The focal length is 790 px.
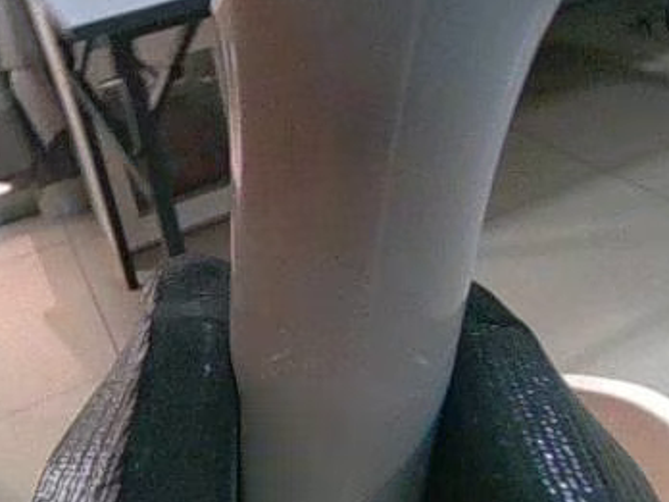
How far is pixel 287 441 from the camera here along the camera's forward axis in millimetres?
69

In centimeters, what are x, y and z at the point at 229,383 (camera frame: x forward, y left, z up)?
(6.7, 0.9, -1.1)

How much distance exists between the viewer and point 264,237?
0.207 ft

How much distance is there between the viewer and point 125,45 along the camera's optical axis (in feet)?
2.405

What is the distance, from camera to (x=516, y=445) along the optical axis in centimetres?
6.3

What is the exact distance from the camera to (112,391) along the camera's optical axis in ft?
0.228

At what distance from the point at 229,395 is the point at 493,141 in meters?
0.030

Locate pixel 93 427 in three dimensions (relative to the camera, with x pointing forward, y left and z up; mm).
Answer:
(65, 21, -15)

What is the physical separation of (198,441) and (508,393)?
0.026 metres

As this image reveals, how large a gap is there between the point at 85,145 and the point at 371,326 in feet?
4.110

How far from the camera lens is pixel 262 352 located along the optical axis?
2.59 inches

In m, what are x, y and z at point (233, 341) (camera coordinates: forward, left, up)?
(0.068, 0.009, -0.008)

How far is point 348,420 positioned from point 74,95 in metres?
1.228

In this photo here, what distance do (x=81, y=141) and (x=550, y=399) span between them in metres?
1.296

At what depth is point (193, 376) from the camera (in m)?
0.065

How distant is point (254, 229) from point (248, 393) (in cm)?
1.5

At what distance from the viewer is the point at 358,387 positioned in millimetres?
65

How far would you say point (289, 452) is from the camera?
7.0 centimetres
